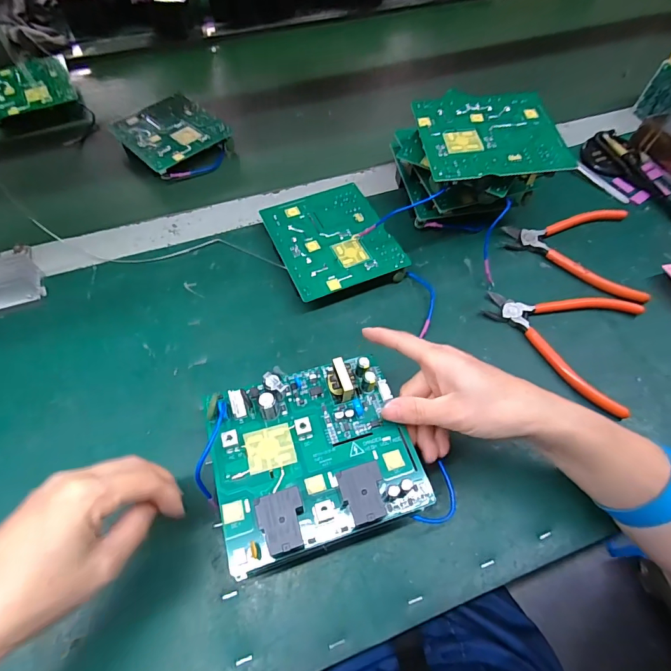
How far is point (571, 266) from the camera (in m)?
0.42
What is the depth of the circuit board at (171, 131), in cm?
51.7
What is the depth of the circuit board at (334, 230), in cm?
41.9
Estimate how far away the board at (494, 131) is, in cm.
38.0
